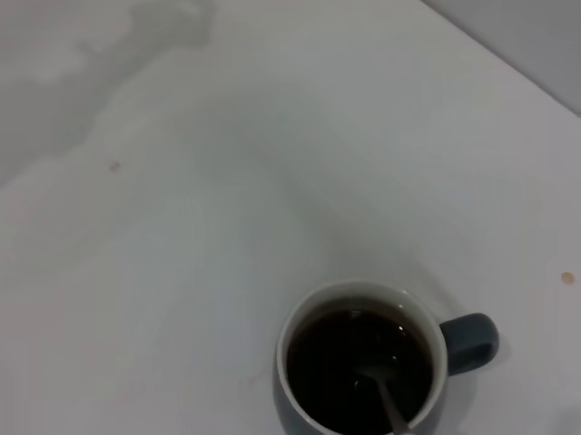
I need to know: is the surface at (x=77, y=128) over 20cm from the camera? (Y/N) Y
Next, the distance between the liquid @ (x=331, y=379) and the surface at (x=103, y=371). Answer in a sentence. As the crow flies, the liquid @ (x=331, y=379) to the surface at (x=103, y=371) is 14.7cm.
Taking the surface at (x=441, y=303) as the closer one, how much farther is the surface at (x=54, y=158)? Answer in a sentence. Seen from the camera, the surface at (x=54, y=158) lies further off than the surface at (x=441, y=303) by about 8.0cm.
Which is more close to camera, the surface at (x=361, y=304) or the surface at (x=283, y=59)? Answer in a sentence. Checking the surface at (x=361, y=304) against the surface at (x=283, y=59), the one with less depth is the surface at (x=361, y=304).
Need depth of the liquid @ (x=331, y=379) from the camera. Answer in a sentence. From the lens, the liquid @ (x=331, y=379) is about 29.1cm away.
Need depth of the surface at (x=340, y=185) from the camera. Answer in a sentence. The surface at (x=340, y=185) appears at a camera distance of 40.5cm.
